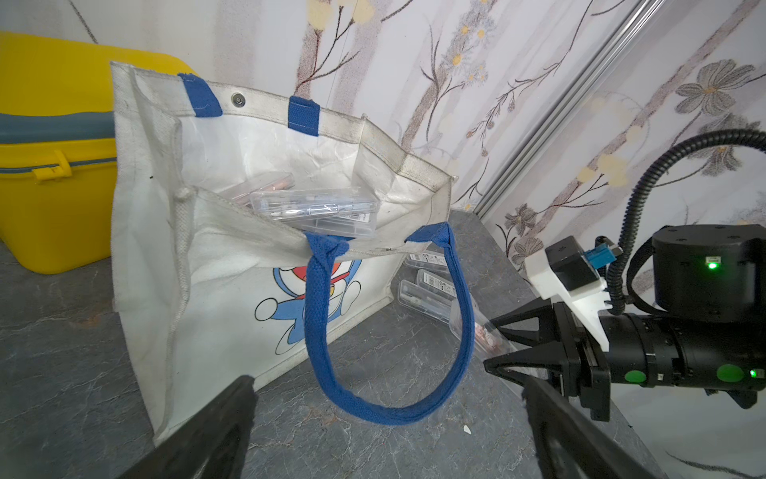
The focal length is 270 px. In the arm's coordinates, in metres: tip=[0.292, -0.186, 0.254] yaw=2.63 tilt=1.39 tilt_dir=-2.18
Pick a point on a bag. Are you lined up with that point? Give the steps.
Bag: pixel (222, 291)
Where the gripper would land if lowered straight down: below the picture
Offset right in the picture ≈ -0.084 m
Offset up in the picture ≈ 0.090 m
Picture right, in the arm's axes = (cos(yaw), sin(yaw)) = (cos(2.63), sin(2.63)) = (-0.872, 0.490)
Picture up, in the arm's axes = (-sin(yaw), cos(yaw)) = (-0.490, -0.872)
Move = offset right × picture right + offset up × picture up = -0.084 × (-0.872, 0.490) + 0.090 × (-0.490, -0.872) = (0.029, -0.120) m
New position = tip + move = (0.292, -0.186) + (0.029, -0.120) = (0.321, -0.306) m
Length of the move = √(0.029² + (-0.120)²) = 0.123 m
Lined up (within 0.02 m)? 0.123 ≥ 0.02, so no
